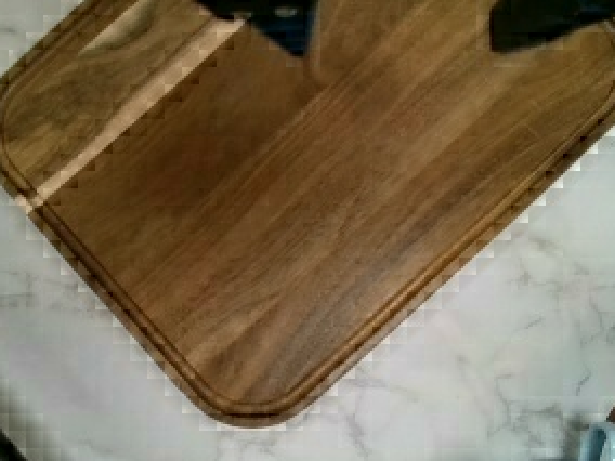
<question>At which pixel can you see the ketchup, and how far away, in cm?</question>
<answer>not in this picture</answer>
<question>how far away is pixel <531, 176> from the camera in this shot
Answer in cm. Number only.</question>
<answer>45.7</answer>
